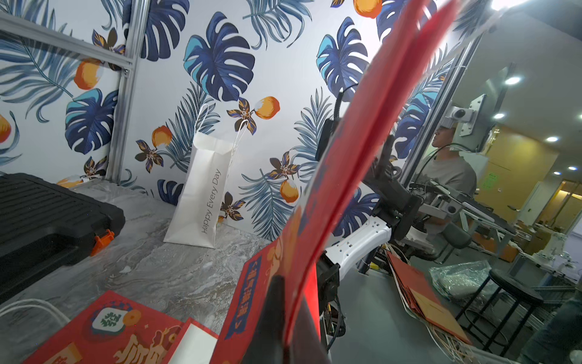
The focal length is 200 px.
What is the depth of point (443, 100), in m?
0.670
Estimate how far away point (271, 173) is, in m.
0.775
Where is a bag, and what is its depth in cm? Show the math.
Position in the image: (192, 225)
Opposite edges: (188, 244), (214, 137)
Size in pixels = sqrt((214 - 188)^2 + (244 - 137)^2) = 110 px
True size: about 33.2 cm
Depth = focal length * true size / size in pixels = 200 * 33.2 / 110 = 60.4 cm
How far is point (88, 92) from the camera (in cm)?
61.5
